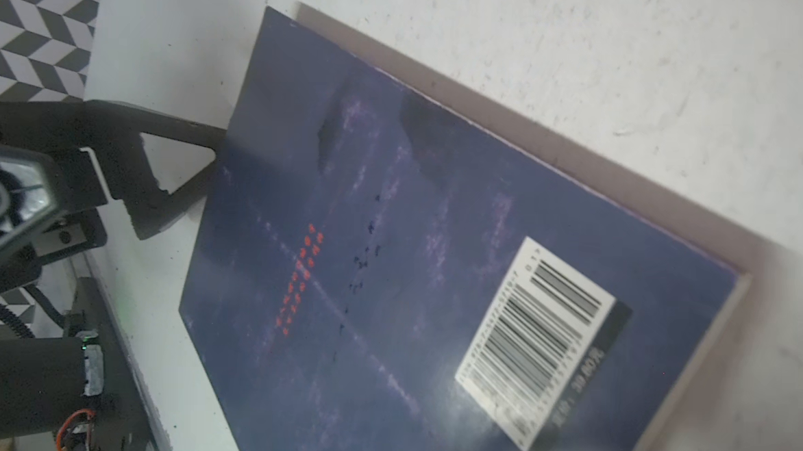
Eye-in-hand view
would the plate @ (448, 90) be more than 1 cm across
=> Not visible
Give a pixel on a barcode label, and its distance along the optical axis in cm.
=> (540, 341), 10.3 cm
